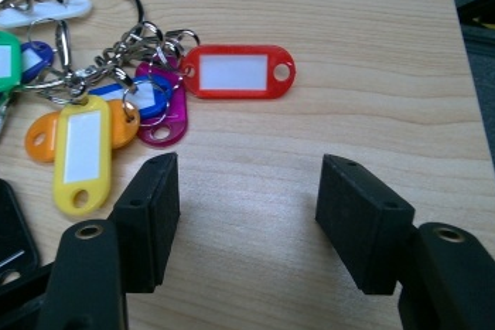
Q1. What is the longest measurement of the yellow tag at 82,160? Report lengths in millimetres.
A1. 43

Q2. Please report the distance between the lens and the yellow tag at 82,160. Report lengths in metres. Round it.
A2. 0.11

